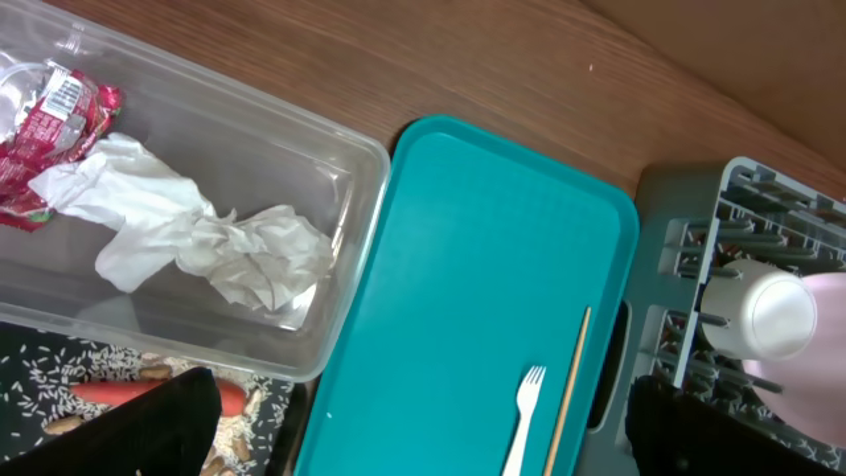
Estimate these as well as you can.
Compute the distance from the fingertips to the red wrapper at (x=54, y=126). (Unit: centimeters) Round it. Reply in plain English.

Measured at the fingertips, my distance to the red wrapper at (x=54, y=126) is 34 centimetres.

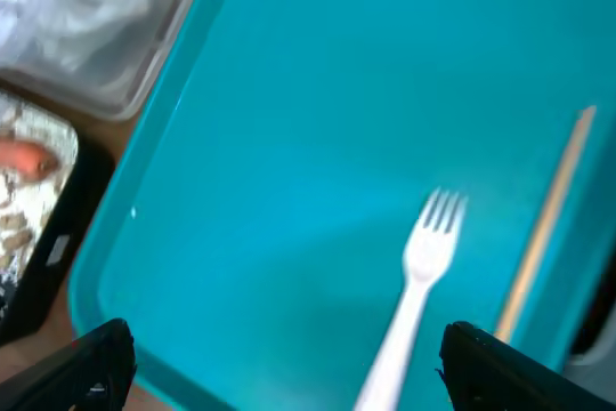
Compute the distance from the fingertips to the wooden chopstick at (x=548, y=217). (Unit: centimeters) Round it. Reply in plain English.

Measured at the fingertips, my distance to the wooden chopstick at (x=548, y=217) is 19 centimetres.

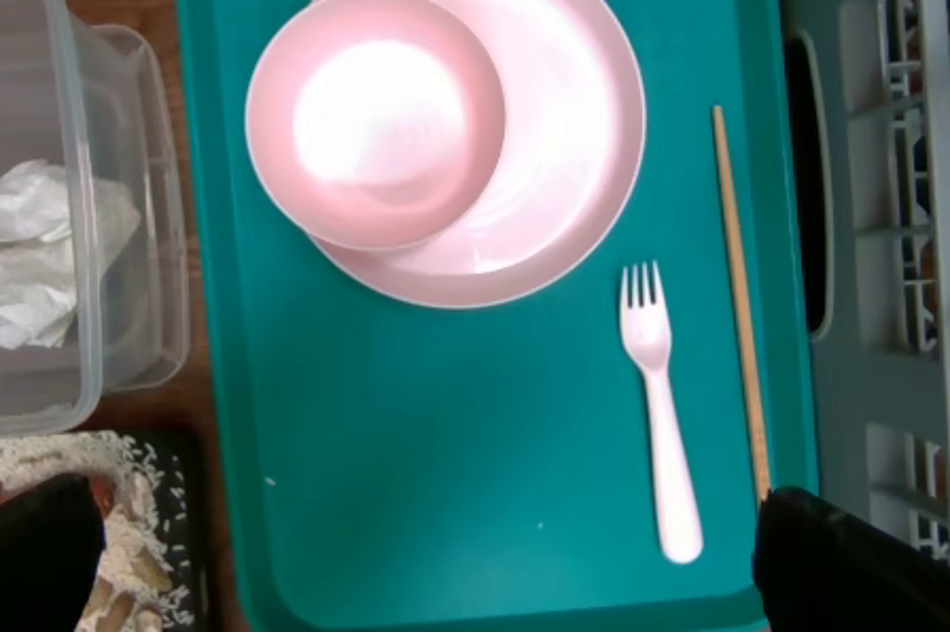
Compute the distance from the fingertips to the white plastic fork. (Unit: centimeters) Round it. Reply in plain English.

Measured at the fingertips, my distance to the white plastic fork is 29 centimetres.

